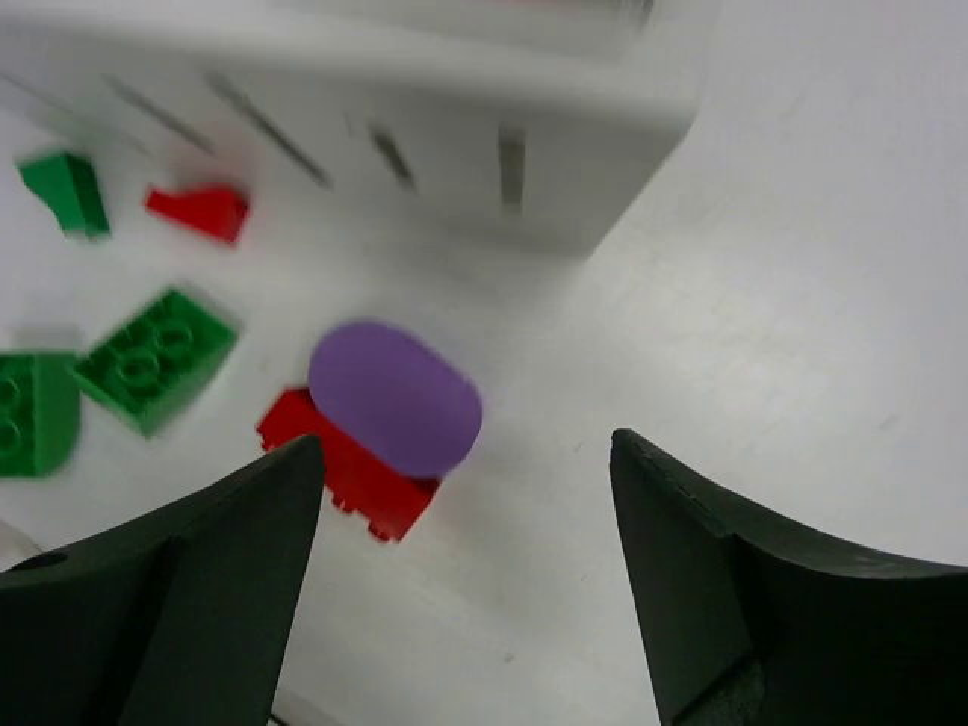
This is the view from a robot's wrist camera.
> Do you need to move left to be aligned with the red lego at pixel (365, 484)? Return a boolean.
True
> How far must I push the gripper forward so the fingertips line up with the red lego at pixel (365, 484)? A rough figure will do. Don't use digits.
Two centimetres
